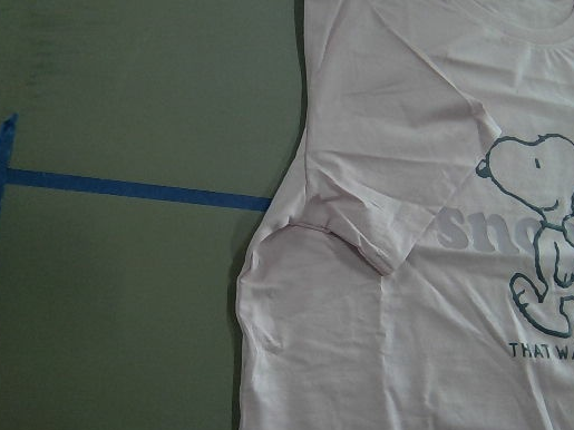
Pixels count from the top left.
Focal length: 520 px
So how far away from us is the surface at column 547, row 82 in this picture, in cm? Around 47.0 centimeters
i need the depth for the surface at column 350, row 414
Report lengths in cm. Around 32.4 centimeters
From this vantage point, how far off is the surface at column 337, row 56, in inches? Around 16.2 inches
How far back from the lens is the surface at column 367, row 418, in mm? Around 327 millimeters
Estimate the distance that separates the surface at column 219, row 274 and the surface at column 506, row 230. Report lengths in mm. Around 227 millimeters
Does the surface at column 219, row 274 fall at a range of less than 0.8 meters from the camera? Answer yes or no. Yes
